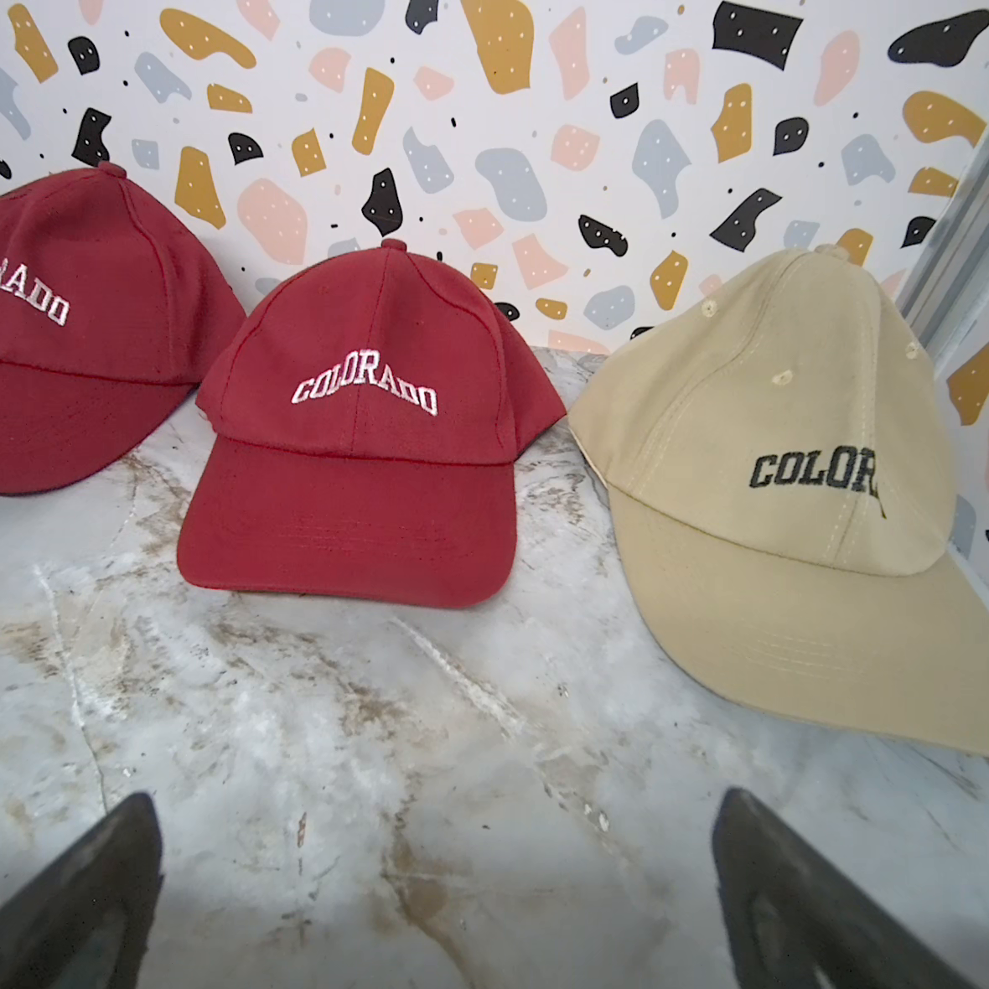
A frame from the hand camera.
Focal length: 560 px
the depth at the tan cap at pixel (800, 588)?
24.7 cm from the camera.
Teleop here, how wide is the tan cap at pixel (800, 588) so I can set the jaws?
Just about 17.0 cm.
Camera distance of the dark red cap at pixel (375, 396)?
Its depth is about 28.1 cm.
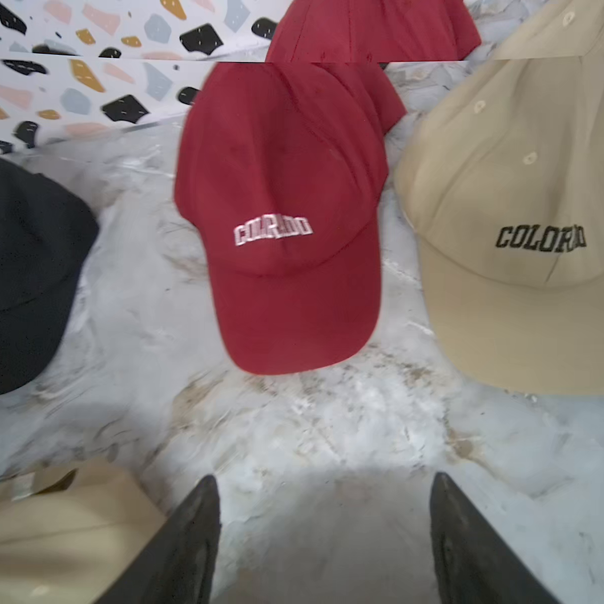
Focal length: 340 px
the depth at the tan cap at pixel (532, 166)?
26.2 cm from the camera.
Teleop here, how wide is the red cap at pixel (284, 168) so I can set the jaws?
Just about 18.3 cm.
Camera distance of the red cap at pixel (284, 168)?
Its depth is about 30.1 cm.
